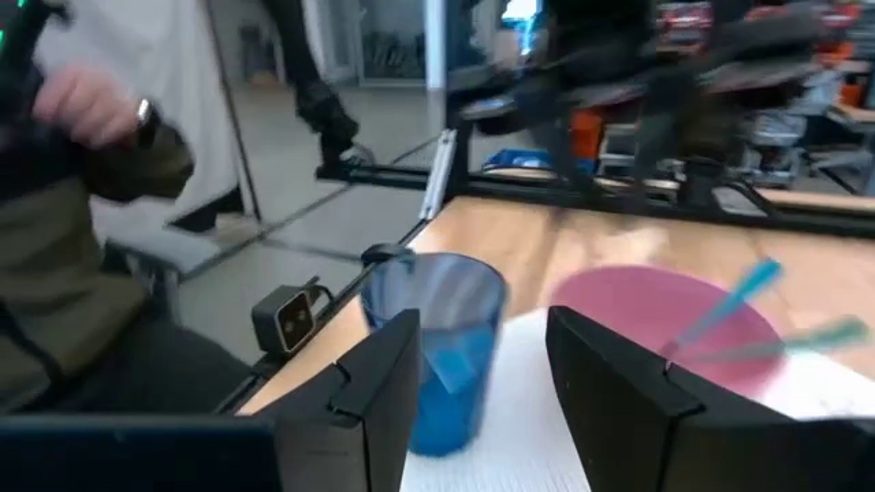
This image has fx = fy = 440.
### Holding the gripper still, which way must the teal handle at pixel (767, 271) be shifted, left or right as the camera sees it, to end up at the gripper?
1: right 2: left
2: left

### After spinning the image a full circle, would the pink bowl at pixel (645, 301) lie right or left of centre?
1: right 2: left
1: right

